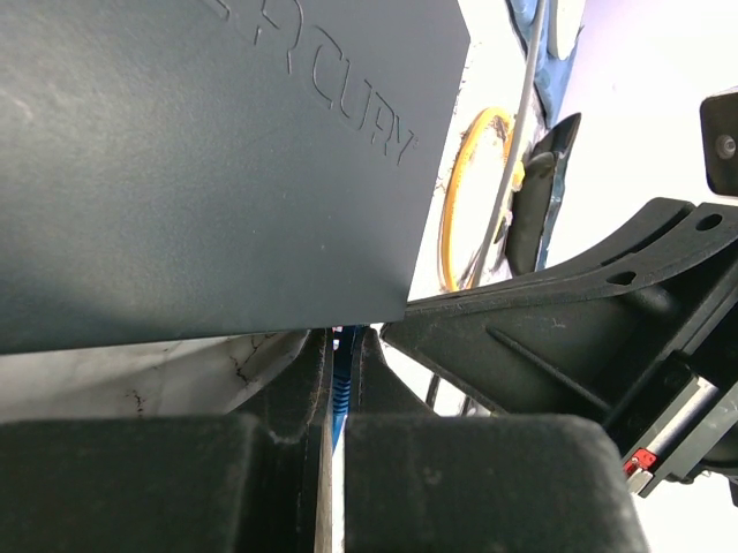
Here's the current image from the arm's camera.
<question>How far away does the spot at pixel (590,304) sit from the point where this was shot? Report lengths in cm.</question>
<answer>15.6cm.</answer>
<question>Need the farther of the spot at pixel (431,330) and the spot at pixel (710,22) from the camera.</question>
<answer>The spot at pixel (710,22).</answer>
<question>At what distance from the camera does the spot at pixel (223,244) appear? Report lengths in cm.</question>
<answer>6.8cm.</answer>
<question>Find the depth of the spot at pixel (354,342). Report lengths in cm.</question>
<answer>12.8cm.</answer>
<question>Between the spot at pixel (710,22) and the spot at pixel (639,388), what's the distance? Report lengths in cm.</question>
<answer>62.3cm.</answer>
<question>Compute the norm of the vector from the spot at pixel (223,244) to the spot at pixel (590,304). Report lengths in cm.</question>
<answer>13.2cm.</answer>
